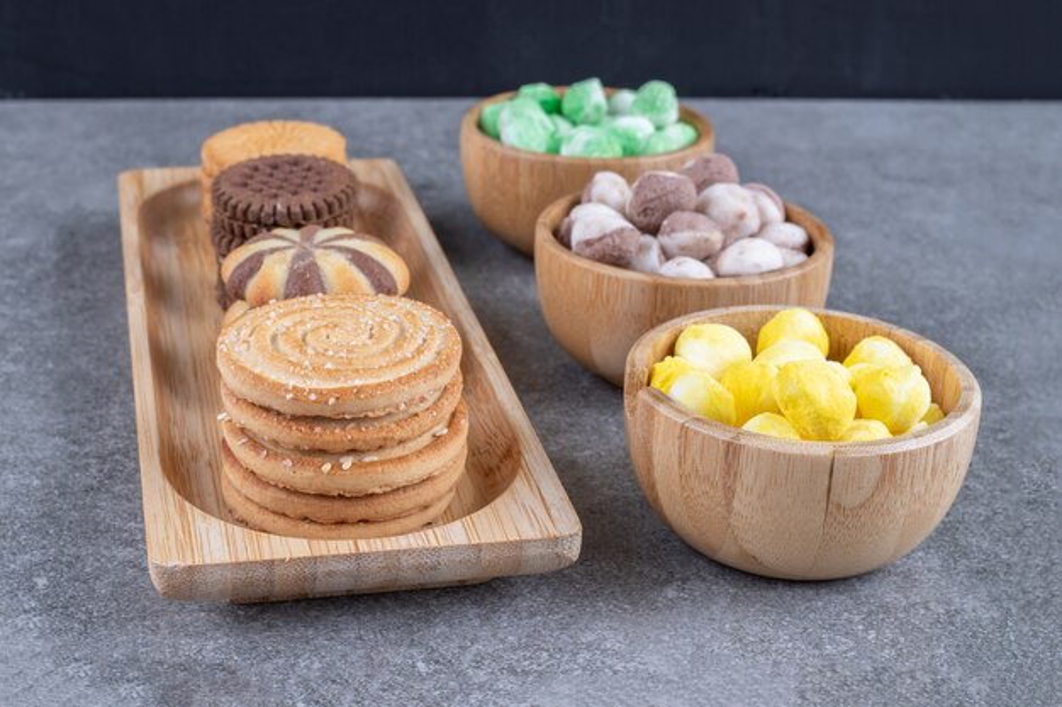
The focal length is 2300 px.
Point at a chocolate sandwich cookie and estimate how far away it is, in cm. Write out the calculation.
Location: (280, 197)
Edges: (214, 211), (355, 182)
Apparent span = sqrt((355 - 214)**2 + (211 - 182)**2) = 144 px
True span ~ 5.0 cm
Depth = focal length * true span / apparent span = 2300 * 5.0 / 144 = 79.9 cm
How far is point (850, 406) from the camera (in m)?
0.607
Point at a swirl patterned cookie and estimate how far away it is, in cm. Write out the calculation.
Location: (352, 463)
Edges: (243, 465), (467, 451)
Apparent span = sqrt((467 - 243)**2 + (465 - 451)**2) = 224 px
True span ~ 6.1 cm
Depth = focal length * true span / apparent span = 2300 * 6.1 / 224 = 62.6 cm
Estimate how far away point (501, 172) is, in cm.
83.0
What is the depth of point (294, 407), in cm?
61.4
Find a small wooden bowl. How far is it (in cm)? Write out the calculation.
Location: (799, 477)
Edges: (633, 456), (966, 470)
Apparent span = sqrt((966 - 633)**2 + (470 - 456)**2) = 333 px
True span ~ 8.8 cm
Depth = focal length * true span / apparent span = 2300 * 8.8 / 333 = 60.8 cm
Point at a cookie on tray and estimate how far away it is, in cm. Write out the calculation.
Location: (313, 265)
Edges: (221, 268), (404, 263)
Apparent span = sqrt((404 - 221)**2 + (268 - 263)**2) = 183 px
True span ~ 5.9 cm
Depth = focal length * true span / apparent span = 2300 * 5.9 / 183 = 74.2 cm
